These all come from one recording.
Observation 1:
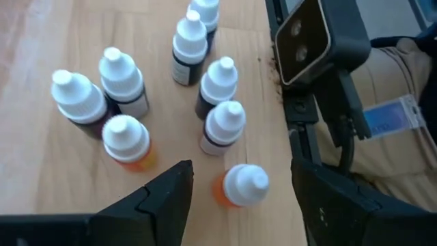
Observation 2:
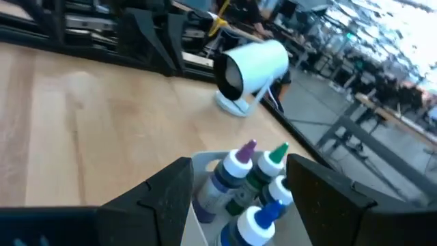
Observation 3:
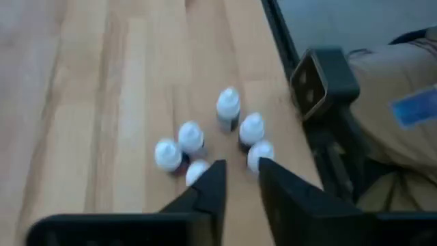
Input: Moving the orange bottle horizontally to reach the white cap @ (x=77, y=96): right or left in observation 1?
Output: left
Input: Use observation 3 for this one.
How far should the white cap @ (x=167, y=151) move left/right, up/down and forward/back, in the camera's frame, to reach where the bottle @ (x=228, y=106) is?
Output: right 0.039 m; up 0.030 m; forward 0.019 m
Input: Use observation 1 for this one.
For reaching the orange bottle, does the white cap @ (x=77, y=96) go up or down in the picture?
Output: down
